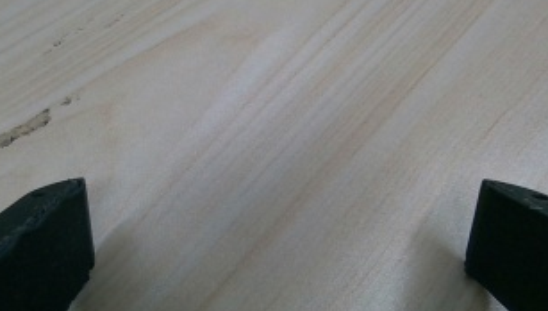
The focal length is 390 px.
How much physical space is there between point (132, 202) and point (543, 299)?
0.314 feet

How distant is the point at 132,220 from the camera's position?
0.10 metres

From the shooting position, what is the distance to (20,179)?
107 mm

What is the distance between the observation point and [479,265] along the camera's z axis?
9.4cm

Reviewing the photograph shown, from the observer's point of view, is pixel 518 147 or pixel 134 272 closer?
pixel 134 272

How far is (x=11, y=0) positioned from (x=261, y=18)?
0.09 meters

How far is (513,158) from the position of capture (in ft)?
0.40

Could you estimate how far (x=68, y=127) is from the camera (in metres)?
0.12

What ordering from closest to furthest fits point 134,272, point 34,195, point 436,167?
point 34,195, point 134,272, point 436,167

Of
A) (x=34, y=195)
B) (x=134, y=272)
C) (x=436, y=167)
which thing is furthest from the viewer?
(x=436, y=167)

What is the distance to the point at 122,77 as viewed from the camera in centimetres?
12.6

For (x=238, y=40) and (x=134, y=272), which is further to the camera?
(x=238, y=40)

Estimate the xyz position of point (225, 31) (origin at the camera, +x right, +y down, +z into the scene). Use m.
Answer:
(-0.017, -0.044, 0.137)

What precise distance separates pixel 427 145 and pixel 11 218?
11.0 centimetres

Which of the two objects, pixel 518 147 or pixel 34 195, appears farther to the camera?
pixel 518 147

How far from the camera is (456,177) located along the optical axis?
118 millimetres

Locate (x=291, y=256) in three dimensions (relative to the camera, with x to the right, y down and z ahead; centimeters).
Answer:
(0.5, 2.7, 10.4)

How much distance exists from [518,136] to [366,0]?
0.230ft

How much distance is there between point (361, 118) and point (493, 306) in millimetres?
62

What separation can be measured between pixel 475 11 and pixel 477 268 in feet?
0.33

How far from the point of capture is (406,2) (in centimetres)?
14.9

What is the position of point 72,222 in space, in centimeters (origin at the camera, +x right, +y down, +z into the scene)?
(-4.1, 1.4, 7.5)

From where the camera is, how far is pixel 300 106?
0.12 m
